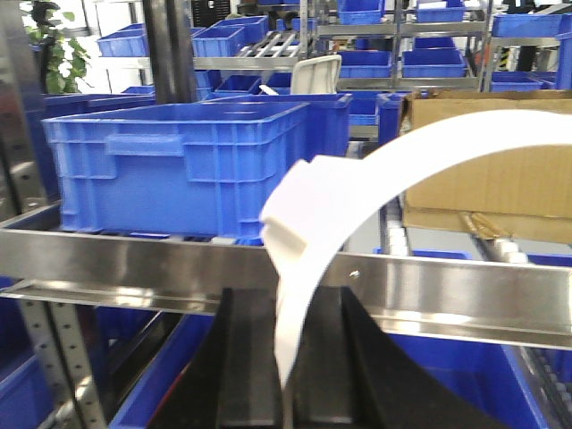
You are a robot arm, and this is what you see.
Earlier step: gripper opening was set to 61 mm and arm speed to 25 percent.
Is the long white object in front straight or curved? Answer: Curved
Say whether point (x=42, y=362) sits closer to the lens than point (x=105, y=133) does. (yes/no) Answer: no
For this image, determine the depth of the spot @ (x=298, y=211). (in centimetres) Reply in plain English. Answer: The z-distance from the camera to the spot @ (x=298, y=211) is 10.3 centimeters.
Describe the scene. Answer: A blurry white curved object rises in front of the dark gripper at the bottom of the view. Behind it are metal rails, a large blue bin and a brown cardboard box. Shelves holding more blue bins fill the background.
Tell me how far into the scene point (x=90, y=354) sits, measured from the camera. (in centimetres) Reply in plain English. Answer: The image puts point (x=90, y=354) at a depth of 82.6 centimeters.
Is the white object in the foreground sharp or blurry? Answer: Blurry
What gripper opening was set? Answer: The gripper opening was set to 61 mm.
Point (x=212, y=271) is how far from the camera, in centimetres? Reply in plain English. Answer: The image puts point (x=212, y=271) at a depth of 54.2 centimeters.
